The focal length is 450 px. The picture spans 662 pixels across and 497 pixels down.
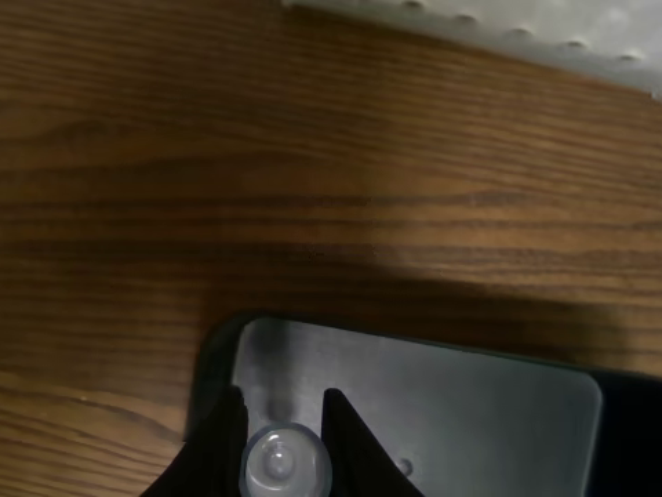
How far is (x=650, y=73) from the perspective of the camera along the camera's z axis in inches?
8.20

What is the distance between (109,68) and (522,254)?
0.207 m

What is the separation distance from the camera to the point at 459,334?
0.689 ft

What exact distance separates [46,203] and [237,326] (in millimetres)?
104

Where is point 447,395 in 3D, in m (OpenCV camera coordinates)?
(0.052, 0.066, 0.208)

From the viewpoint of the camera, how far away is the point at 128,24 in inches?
7.69

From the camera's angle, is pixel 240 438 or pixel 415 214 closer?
pixel 240 438

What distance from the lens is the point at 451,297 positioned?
0.210m

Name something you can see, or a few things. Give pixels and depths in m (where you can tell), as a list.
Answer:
- tray (443, 414): 0.208 m
- clear test tube (284, 464)

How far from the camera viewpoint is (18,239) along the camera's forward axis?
0.621 ft

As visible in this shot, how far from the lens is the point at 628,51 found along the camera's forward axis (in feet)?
0.648

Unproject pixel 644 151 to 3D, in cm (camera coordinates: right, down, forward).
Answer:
(14.2, -4.4, 21.9)

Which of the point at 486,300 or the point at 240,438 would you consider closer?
the point at 240,438

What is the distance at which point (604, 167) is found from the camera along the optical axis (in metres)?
0.217

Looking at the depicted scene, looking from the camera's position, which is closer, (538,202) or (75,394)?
(75,394)

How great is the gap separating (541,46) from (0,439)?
298mm

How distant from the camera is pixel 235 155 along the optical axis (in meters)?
0.200

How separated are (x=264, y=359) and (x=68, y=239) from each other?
105 millimetres
